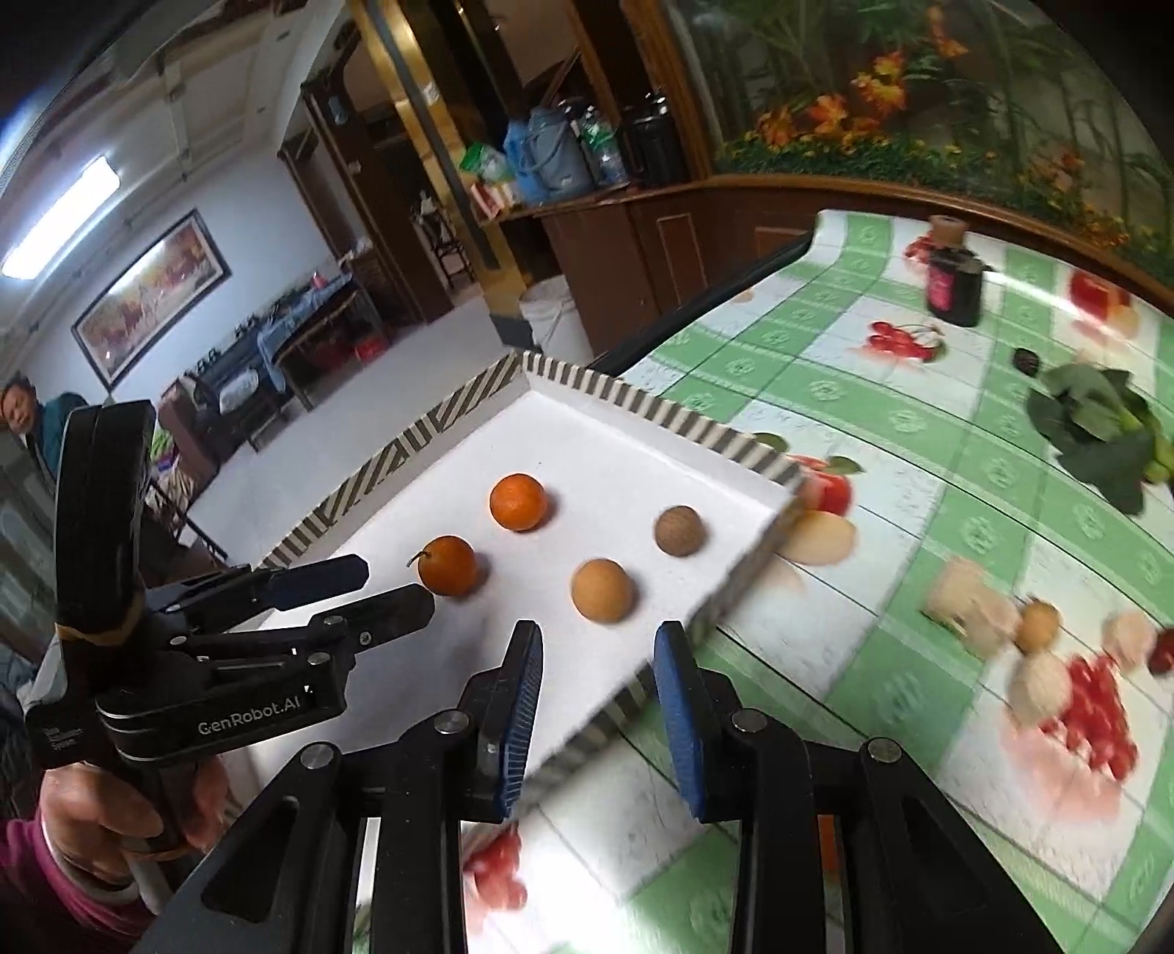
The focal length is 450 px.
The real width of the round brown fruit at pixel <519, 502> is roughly 3.1 cm.
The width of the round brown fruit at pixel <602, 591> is 2.7 cm.
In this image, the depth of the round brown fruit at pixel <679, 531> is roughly 20.0 cm.
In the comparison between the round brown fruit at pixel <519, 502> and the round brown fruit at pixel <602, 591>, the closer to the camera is the round brown fruit at pixel <602, 591>.
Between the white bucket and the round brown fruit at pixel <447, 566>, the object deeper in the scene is the white bucket.
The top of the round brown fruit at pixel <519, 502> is 2.8 cm above the table.
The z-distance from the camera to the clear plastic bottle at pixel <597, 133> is 109.1 cm.
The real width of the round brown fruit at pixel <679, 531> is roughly 2.3 cm.
